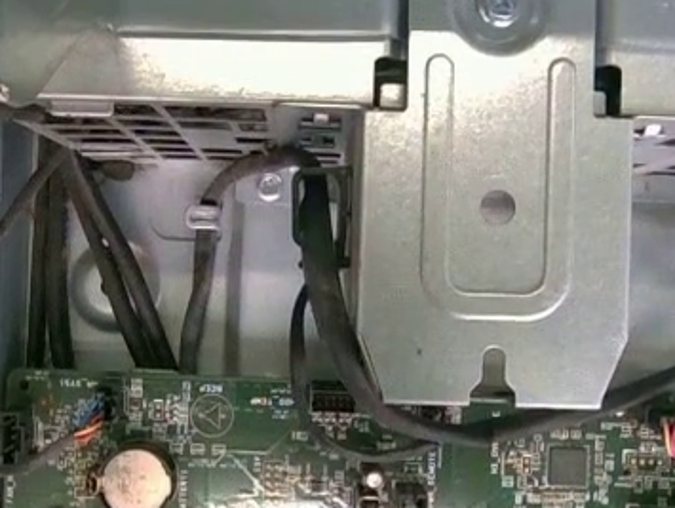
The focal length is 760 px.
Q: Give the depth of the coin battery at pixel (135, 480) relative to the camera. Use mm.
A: Depth: 207 millimetres.
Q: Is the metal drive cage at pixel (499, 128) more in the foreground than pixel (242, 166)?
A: yes
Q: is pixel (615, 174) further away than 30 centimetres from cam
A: no
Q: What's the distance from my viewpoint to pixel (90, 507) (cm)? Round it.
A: The depth is 21 centimetres.
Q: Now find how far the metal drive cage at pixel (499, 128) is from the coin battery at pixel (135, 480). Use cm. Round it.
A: Somewhere around 14 centimetres.
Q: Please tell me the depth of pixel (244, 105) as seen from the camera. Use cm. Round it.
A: It's about 14 centimetres away.
